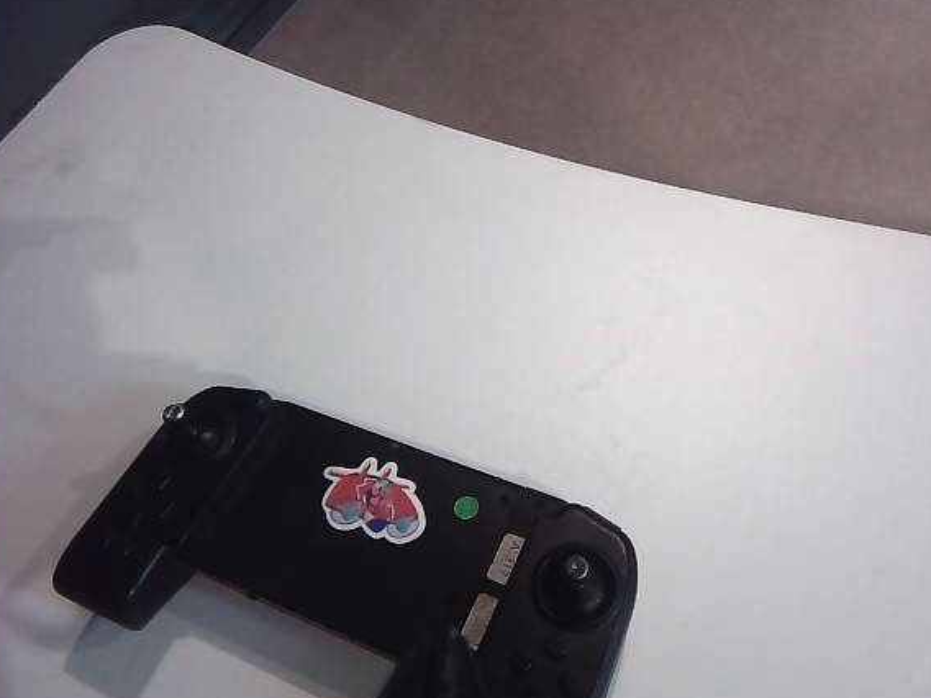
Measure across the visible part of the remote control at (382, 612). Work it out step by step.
Actual span ≈ 21.1 cm
Edge pixels: (96, 509), (604, 692)
Span in the image = sqrt((604 - 96)^2 + (692 - 509)^2) = 540 px
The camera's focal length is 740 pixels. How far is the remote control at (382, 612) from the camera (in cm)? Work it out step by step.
Distance = focal length * actual span / span in the image = 740 * 21.1 / 540 = 28.9 cm
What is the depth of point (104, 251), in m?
0.425
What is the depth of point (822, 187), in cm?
130.4
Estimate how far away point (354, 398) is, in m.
0.358
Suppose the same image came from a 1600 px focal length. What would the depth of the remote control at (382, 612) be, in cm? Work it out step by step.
Distance = focal length * actual span / span in the image = 1600 * 21.1 / 540 = 62.5 cm
